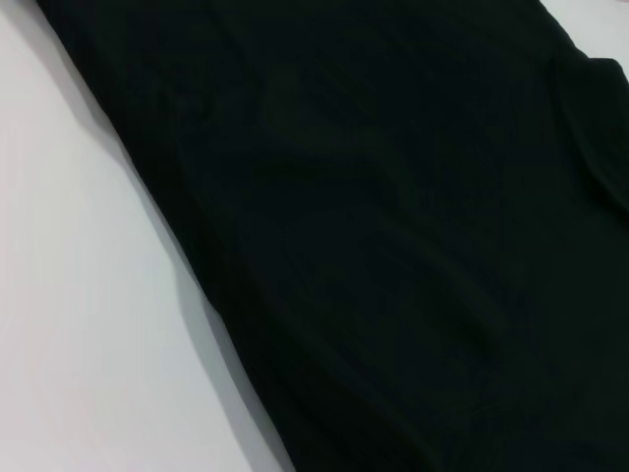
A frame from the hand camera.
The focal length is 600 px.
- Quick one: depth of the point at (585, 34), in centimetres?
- About 60.9cm
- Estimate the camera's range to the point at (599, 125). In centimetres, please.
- About 46.6cm
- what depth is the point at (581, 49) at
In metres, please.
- About 0.575m
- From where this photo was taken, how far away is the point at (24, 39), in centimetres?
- About 27.2cm
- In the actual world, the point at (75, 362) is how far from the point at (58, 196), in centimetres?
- About 6.7cm
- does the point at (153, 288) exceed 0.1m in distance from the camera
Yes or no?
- Yes
